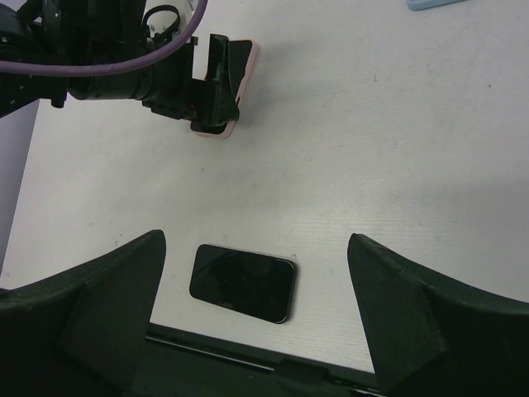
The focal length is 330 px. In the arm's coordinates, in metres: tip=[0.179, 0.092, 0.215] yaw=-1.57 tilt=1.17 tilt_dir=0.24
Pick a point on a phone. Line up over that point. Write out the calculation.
Phone: pixel (246, 283)
Where the gripper would land: (364, 259)
Gap right in the picture ≈ -0.138 m
Gap up in the picture ≈ -0.025 m
Picture right, in the arm's axes = (cos(yaw), sin(yaw)) = (cos(-1.57), sin(-1.57)) = (0.001, -1.000)
Picture up, in the arm's axes = (-sin(yaw), cos(yaw)) = (1.000, 0.001)
Move = gap right · picture right + gap up · picture up = -0.138 · (0.001, -1.000) + (-0.025) · (1.000, 0.001) = (-0.025, 0.138) m
New position = tip + move = (0.179, 0.092) + (-0.025, 0.138) = (0.154, 0.230) m
Distance to move = √((-0.025)² + 0.138²) = 0.140 m
Lined up before moving (within 0.02 m)? 0.140 ≥ 0.02, so no
